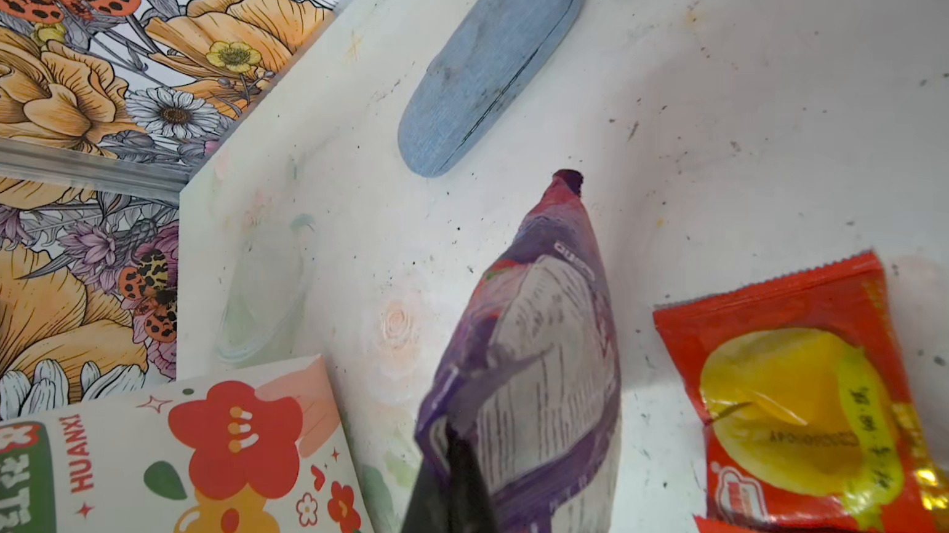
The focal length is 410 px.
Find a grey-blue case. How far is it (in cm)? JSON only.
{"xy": [519, 20], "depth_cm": 24.9}
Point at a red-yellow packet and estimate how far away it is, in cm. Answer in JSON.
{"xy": [786, 351], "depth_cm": 16.3}
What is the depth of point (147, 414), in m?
0.257
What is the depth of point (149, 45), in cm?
50.1
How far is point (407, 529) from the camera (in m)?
0.065
